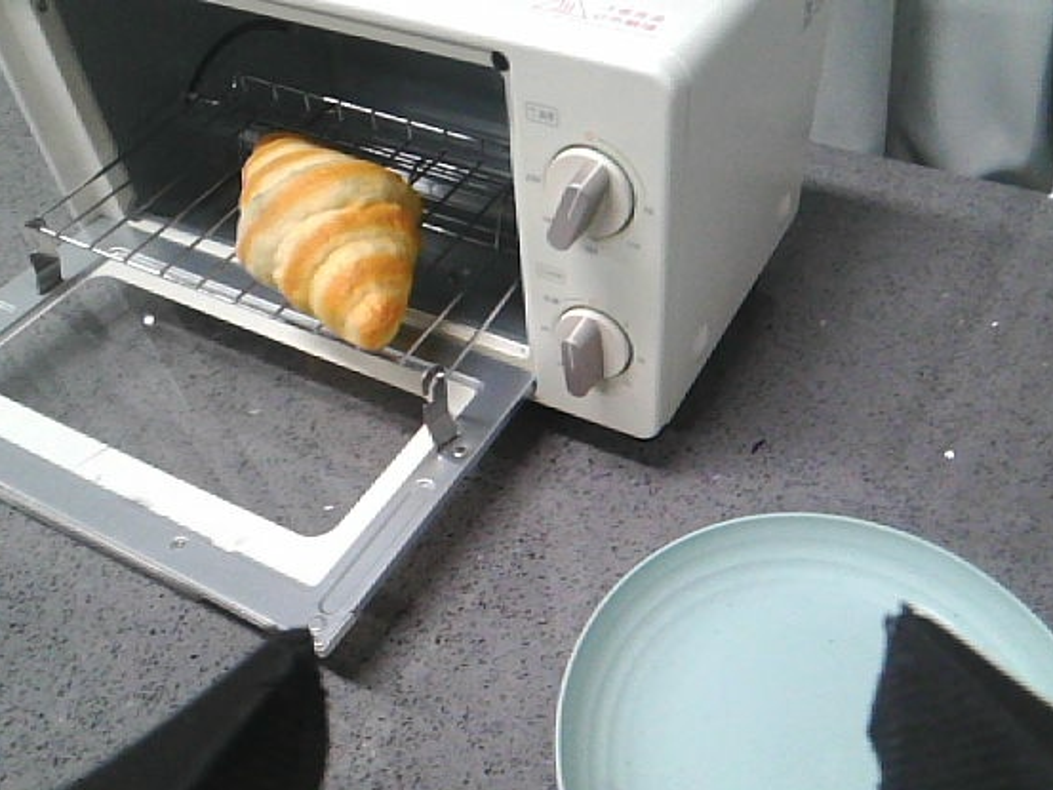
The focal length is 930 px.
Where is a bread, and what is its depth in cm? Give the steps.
Location: (332, 233)
Edges: (240, 209), (413, 271)
Span in pixels = √((413 - 240)² + (271 - 209)²) = 184 px
Physical span ≈ 8.2 cm
Depth = focal length · physical span / span in pixels = 930 · 8.2 / 184 = 41.4 cm
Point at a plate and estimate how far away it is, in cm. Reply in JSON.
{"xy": [754, 724], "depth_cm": 35.9}
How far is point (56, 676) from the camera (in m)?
0.379
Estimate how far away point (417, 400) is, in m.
0.487
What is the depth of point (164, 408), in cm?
48.3
